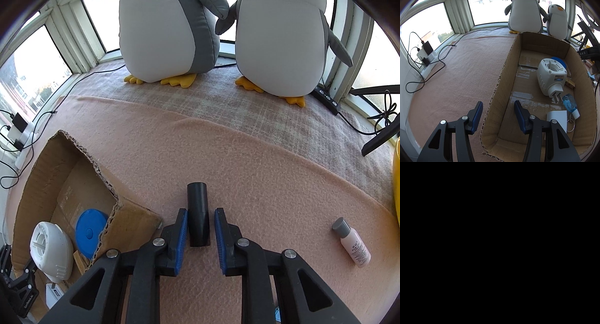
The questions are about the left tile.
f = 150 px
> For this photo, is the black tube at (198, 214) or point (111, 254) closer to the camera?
point (111, 254)
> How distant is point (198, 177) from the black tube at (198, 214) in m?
0.039 m
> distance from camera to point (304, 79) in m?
0.131 m
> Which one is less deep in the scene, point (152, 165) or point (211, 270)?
point (211, 270)
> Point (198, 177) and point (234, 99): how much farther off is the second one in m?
0.040 m
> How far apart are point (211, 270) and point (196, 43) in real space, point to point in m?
0.260 m
